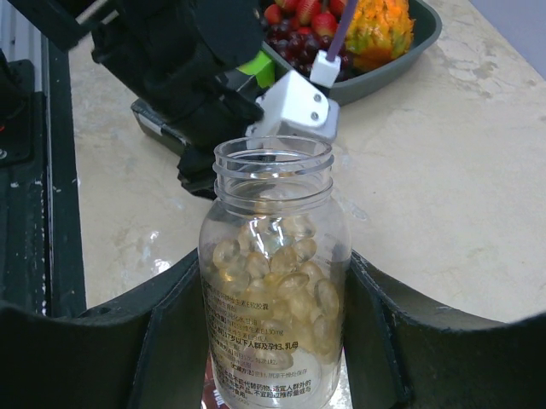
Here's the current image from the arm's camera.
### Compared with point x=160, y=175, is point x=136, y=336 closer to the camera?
yes

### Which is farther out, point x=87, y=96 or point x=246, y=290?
point x=87, y=96

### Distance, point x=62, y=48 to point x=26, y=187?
around 291mm

